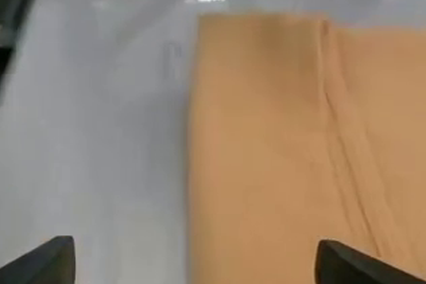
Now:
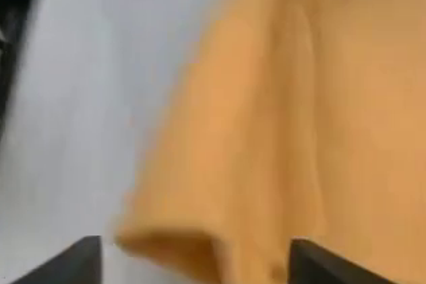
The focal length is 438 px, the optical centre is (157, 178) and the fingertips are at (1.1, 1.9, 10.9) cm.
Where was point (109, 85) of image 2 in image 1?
[82, 154]
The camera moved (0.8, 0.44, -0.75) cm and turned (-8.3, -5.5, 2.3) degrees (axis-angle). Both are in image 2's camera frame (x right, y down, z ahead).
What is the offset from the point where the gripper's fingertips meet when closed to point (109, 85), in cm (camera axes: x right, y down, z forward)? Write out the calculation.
Same point in image 1: (82, 154)
Lens distortion: small
Corrected for the turn = (82, 154) rotated by (8.3, 5.5, -2.3) degrees = (122, 92)
Parallax in x = 122 - 109 = 13 px
Pixels from centre = 122 - 157 = -35 px
Depth = (focal length × move right - pixels from centre × move ahead) / parallax = (438 × 0.8 - (-35) × (-0.75)) / 13 = (350.4 - 26.25) / 13 = 324.15 / 13 = 24.9 cm
Right of the camera = (x - centre x) × depth / focal length = (109 - 157) × 24.9 / 438 = -2.7 cm
Down from the camera = (y - centre y) × depth / focal length = (85 - 178) × 24.9 / 438 = -5.3 cm
Offset = (right, down, depth) - fingertips = (-2.7, -5.3, 24.9) - (1.1, 1.9, 10.9) = (-3.8, -7.2, 14.0) cm
Between the fingers? no
